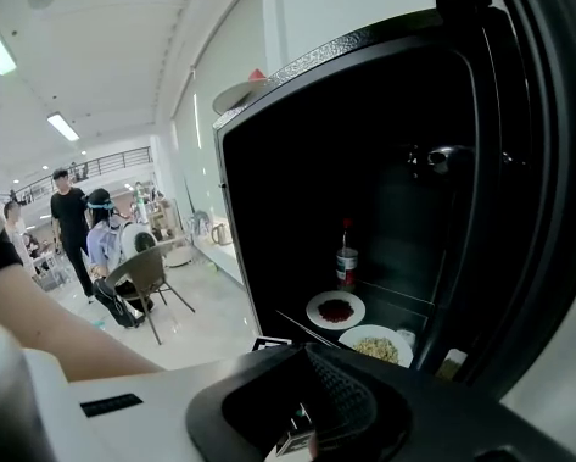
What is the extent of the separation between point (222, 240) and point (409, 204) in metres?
1.807

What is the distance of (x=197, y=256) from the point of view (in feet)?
8.830

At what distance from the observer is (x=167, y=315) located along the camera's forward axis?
57.42 inches

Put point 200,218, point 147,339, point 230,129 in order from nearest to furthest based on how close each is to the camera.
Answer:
point 230,129 → point 147,339 → point 200,218

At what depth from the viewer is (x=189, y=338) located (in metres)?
1.168

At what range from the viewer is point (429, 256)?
0.337m

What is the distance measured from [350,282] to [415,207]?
10.17 inches

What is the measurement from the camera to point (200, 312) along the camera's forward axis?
146.2cm

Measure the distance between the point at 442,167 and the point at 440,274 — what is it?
1.123ft

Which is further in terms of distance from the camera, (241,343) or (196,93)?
(196,93)

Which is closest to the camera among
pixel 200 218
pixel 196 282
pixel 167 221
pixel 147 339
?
pixel 147 339

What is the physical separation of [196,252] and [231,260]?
1.486 m

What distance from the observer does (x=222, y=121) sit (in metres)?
0.272

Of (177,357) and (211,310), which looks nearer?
(177,357)

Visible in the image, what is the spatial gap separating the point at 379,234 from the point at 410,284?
0.150 meters

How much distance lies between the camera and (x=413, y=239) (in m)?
0.360

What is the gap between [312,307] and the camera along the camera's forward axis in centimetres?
44.9

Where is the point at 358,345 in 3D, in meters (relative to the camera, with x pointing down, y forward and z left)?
(0.227, 0.307, -0.139)

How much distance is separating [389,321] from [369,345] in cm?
15.8

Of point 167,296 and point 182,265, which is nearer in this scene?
point 167,296

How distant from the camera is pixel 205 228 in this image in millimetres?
2341

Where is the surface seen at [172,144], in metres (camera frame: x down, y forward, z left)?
(-1.722, 3.209, 2.269)

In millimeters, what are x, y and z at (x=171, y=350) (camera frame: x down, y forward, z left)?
(830, 1054, 866)
